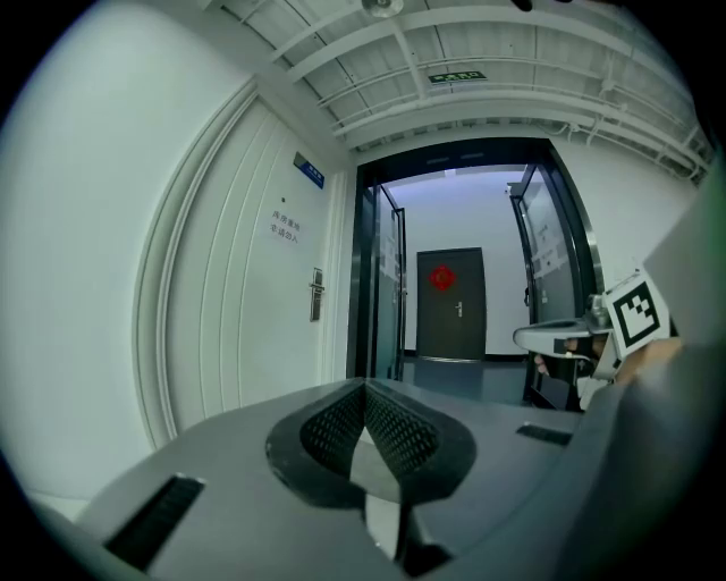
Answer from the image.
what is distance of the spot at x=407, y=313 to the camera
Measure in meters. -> Maybe 3.64 m.
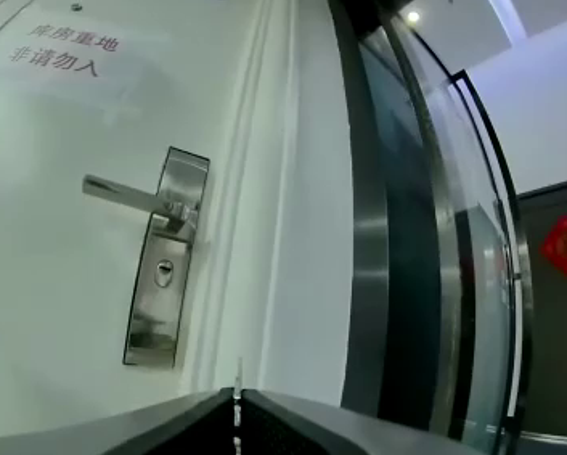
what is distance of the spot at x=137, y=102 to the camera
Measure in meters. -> Maybe 0.36 m.
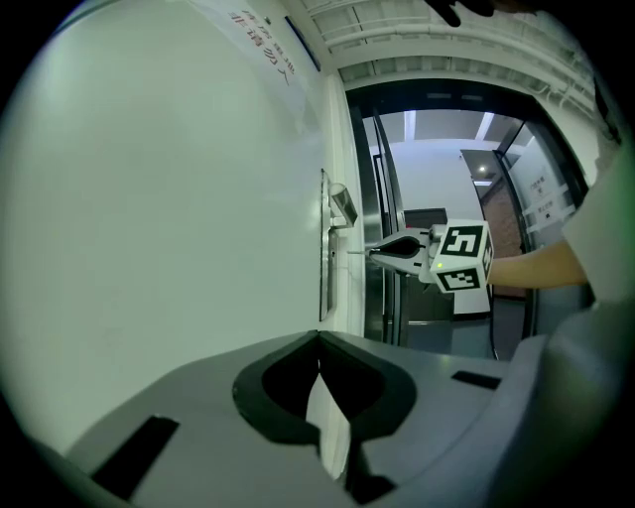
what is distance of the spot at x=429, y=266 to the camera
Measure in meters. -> Maybe 0.19 m.
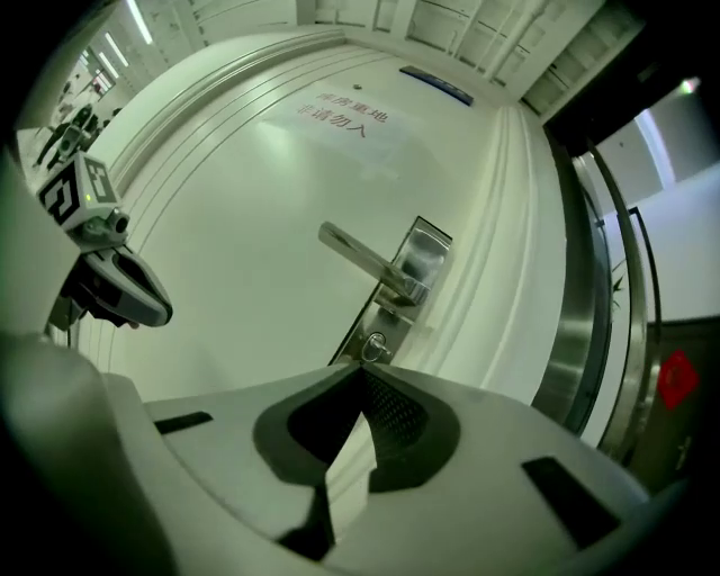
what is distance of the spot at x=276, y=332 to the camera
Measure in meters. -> Maybe 0.21 m.
